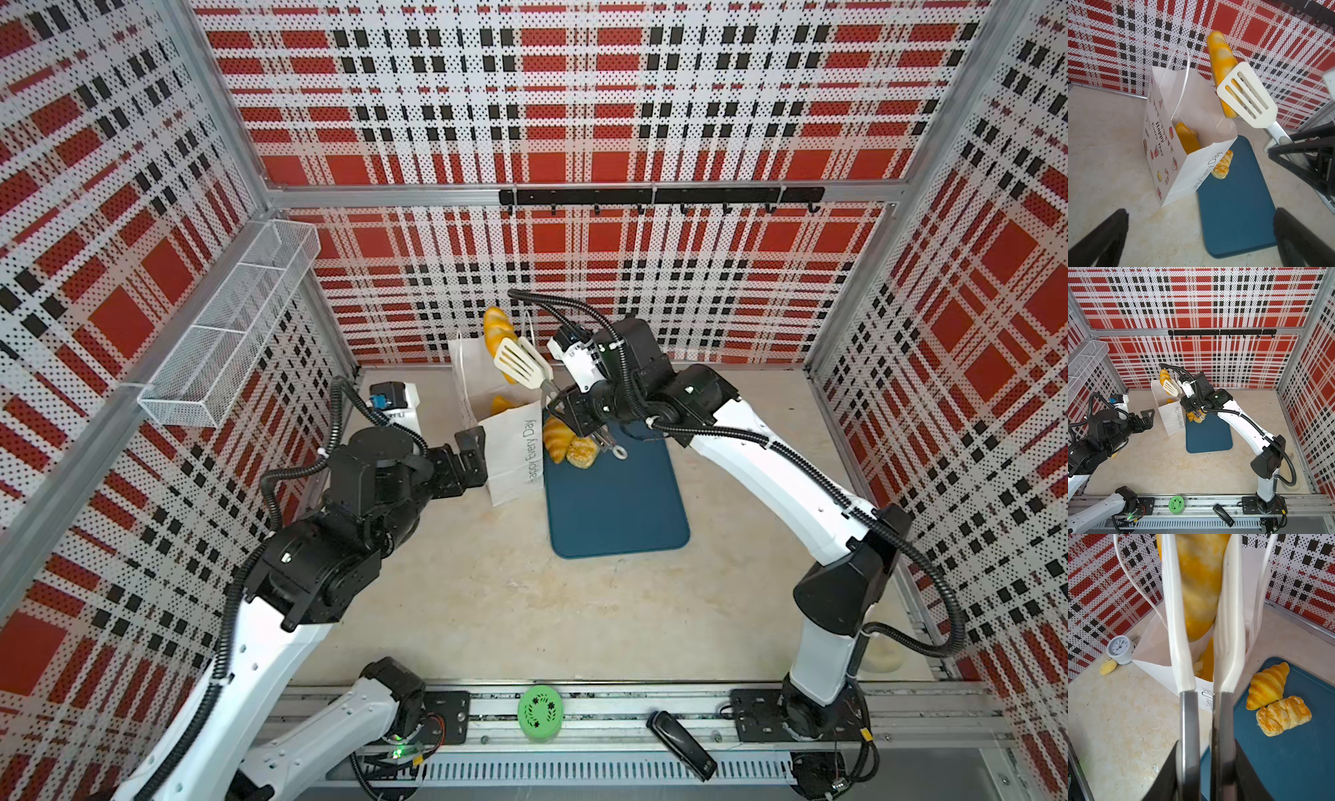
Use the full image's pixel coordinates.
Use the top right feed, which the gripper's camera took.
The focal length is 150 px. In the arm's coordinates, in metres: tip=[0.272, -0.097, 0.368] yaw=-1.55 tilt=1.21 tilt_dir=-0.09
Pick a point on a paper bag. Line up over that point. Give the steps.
Paper bag: pixel (1180, 175)
Where the gripper would land: (1152, 261)
Offset right in the picture ≈ 0.014 m
Offset up in the picture ≈ 0.104 m
Picture right, in the arm's axes = (cos(yaw), sin(yaw)) = (cos(-1.55), sin(-1.55)) = (0.021, -1.000)
Picture up, in the arm's axes = (-sin(yaw), cos(yaw)) = (1.000, 0.021)
Move = offset right · picture right + offset up · picture up = 0.014 · (0.021, -1.000) + 0.104 · (1.000, 0.021) = (0.104, -0.012) m
Target = tip + move = (0.272, -0.097) + (0.104, -0.012) = (0.376, -0.109) m
Length of the move = √(0.104² + (-0.012)²) = 0.105 m
Lined up before moving (within 0.02 m)? 0.105 ≥ 0.02, so no
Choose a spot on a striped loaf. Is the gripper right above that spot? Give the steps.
Striped loaf: pixel (1220, 67)
Where the gripper would land: (1152, 261)
Offset right in the picture ≈ 0.028 m
Offset up in the picture ≈ 0.180 m
Picture right, in the arm's axes = (cos(yaw), sin(yaw)) = (cos(-1.55), sin(-1.55)) = (0.021, -1.000)
Picture up, in the arm's axes = (-sin(yaw), cos(yaw)) = (1.000, 0.021)
Move = offset right · picture right + offset up · picture up = 0.028 · (0.021, -1.000) + 0.180 · (1.000, 0.021) = (0.181, -0.024) m
Target = tip + move = (0.272, -0.097) + (0.181, -0.024) = (0.453, -0.121) m
Length of the move = √(0.181² + (-0.024)²) = 0.183 m
Lined up (within 0.02 m)? 0.183 ≥ 0.02, so no
